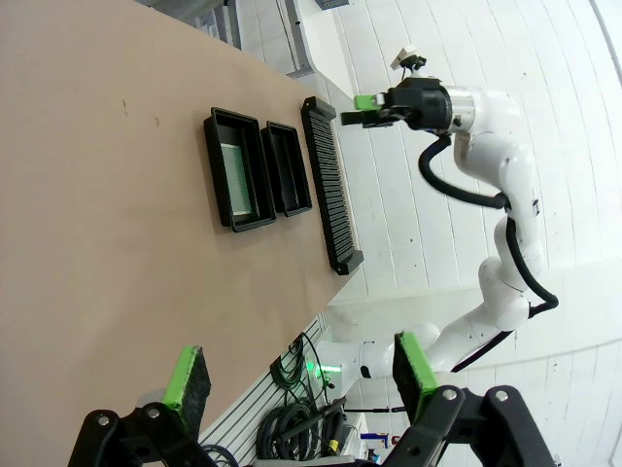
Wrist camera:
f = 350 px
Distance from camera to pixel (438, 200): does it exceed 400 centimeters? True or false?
False.

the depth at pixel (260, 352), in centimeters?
55.8 centimeters.

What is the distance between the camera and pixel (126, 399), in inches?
12.0 inches.

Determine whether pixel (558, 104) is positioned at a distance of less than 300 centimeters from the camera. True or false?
True.

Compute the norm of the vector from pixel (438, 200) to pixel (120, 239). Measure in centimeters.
185.7 centimeters.

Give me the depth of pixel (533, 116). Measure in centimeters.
160.6 centimeters.

